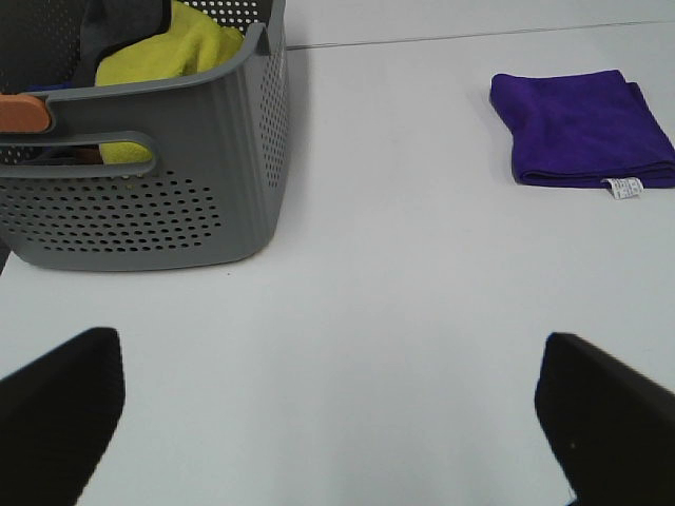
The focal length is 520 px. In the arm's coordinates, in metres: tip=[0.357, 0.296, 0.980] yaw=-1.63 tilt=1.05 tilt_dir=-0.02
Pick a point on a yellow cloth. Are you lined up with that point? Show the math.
Yellow cloth: at (174, 47)
Spot straight below the gripper: below the picture
Offset right in the picture ~ -0.134 m
Offset up in the picture ~ 0.331 m
Picture right, in the arm's axes = (cos(yaw), sin(yaw)) = (cos(-1.63), sin(-1.63)) = (-0.059, -0.998)
Picture up, in the arm's axes = (-sin(yaw), cos(yaw)) = (0.998, -0.059)
Move = offset right * picture right + offset up * picture up = -0.134 * (-0.059, -0.998) + 0.331 * (0.998, -0.059) = (0.338, 0.114) m
Goal = tip + move = (0.357, 0.296) + (0.338, 0.114) = (0.695, 0.410) m
Distance to move = sqrt(0.338**2 + 0.114**2) = 0.357 m
Lined up (within 0.02 m)? 0.357 >= 0.02, so no
